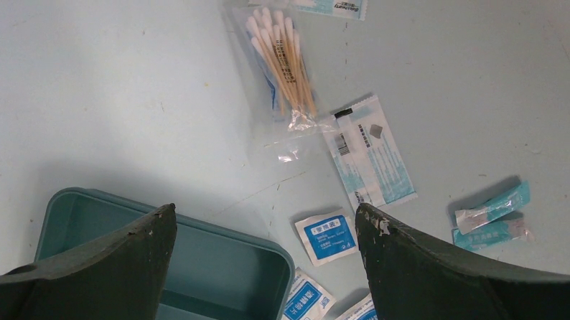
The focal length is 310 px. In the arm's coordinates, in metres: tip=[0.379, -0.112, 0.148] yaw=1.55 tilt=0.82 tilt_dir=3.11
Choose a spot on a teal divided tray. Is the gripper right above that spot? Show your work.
Teal divided tray: at (230, 268)
Spot straight below the gripper: (264, 185)
Offset right in the picture: about -0.031 m
Offset up in the picture: about -0.078 m
Picture right, in the arm's axes = (cos(yaw), sin(yaw)) = (cos(1.55), sin(1.55)) = (0.021, 1.000)
Picture up, in the arm's axes = (-sin(yaw), cos(yaw)) = (-1.000, 0.021)
Move = offset right * picture right + offset up * picture up = -0.031 * (0.021, 1.000) + (-0.078) * (-1.000, 0.021) = (0.077, -0.033) m
Target = tip + move = (0.379, -0.112) + (0.077, -0.033) = (0.456, -0.145) m
Distance to move = sqrt(0.077^2 + (-0.033)^2) = 0.084 m
Lined up (within 0.02 m)? 0.084 >= 0.02, so no
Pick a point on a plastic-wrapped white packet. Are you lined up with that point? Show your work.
Plastic-wrapped white packet: at (325, 231)
Spot straight below the gripper: (264, 185)
Offset right in the picture: about 0.057 m
Offset up in the picture: about -0.042 m
Picture right, in the arm's axes = (cos(yaw), sin(yaw)) = (cos(1.55), sin(1.55)) = (0.021, 1.000)
Picture up, in the arm's axes = (-sin(yaw), cos(yaw)) = (-1.000, 0.021)
Move = offset right * picture right + offset up * picture up = 0.057 * (0.021, 1.000) + (-0.042) * (-1.000, 0.021) = (0.043, 0.056) m
Target = tip + move = (0.379, -0.112) + (0.043, 0.056) = (0.422, -0.056) m
Distance to move = sqrt(0.043^2 + 0.056^2) = 0.071 m
Lined up (within 0.02 m)? 0.071 >= 0.02, so no
